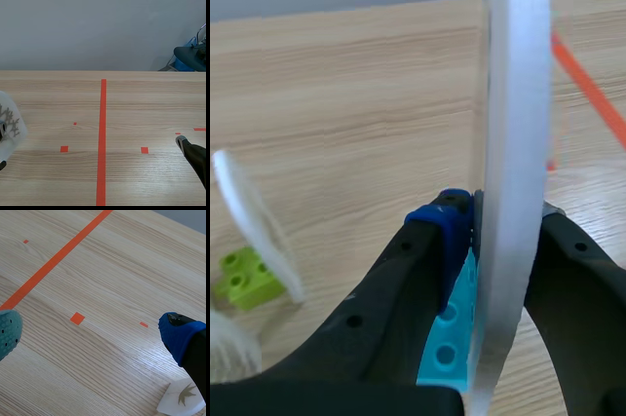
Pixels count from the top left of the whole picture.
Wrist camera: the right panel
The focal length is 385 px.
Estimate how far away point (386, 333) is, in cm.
8.3
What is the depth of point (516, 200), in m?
0.082
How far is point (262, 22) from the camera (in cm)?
43.8
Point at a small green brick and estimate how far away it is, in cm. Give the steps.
Pixel: (252, 277)
Endpoints: (223, 257), (260, 304)
Size in pixels = sqrt((260 - 223)**2 + (304 - 257)**2) = 60 px
Real size ~ 3.5 cm
Depth = focal length * real size / size in pixels = 385 * 3.5 / 60 = 22.5 cm
